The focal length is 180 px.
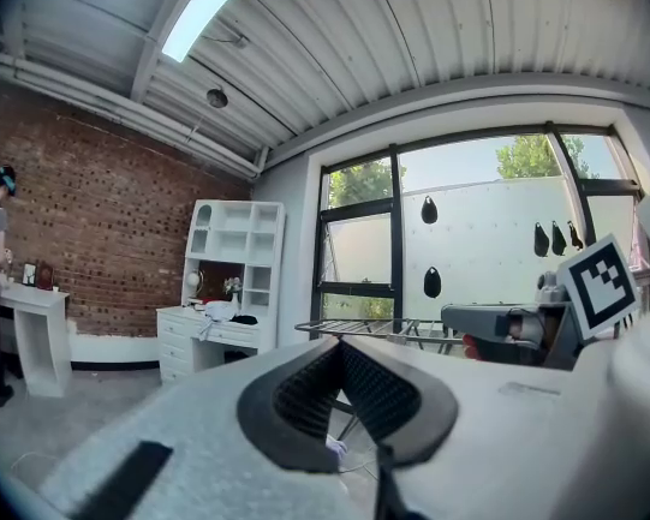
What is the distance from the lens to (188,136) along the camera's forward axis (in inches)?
57.66

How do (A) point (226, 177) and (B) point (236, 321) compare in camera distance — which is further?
(A) point (226, 177)

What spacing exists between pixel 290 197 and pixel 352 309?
4.861ft

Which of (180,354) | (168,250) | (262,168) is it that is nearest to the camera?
(180,354)

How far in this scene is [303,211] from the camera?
192.7cm

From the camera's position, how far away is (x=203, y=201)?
5.759 ft

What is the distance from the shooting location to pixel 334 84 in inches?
50.42

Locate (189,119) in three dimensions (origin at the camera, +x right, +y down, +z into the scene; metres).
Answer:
(-1.701, -1.693, 1.573)

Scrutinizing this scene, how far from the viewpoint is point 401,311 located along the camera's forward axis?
1445 millimetres

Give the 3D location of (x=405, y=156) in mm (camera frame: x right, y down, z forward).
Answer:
(863, -1110, 1672)

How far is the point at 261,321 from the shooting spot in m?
1.522

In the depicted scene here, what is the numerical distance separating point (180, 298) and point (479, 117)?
3.655 meters

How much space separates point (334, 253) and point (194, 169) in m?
2.100

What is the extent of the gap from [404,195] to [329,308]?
4.763ft

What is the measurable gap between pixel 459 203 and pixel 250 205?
2.054 m

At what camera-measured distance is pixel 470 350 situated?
0.168m

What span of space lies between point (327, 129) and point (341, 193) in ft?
2.546

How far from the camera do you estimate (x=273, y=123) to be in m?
1.815

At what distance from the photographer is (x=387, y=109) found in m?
1.340

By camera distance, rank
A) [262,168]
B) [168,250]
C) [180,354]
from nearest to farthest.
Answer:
[180,354] < [168,250] < [262,168]

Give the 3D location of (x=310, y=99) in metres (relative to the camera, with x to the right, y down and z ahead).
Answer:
(-0.168, -1.663, 1.482)

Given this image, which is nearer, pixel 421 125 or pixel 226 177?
pixel 421 125

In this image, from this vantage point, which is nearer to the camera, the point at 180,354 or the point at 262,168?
the point at 180,354
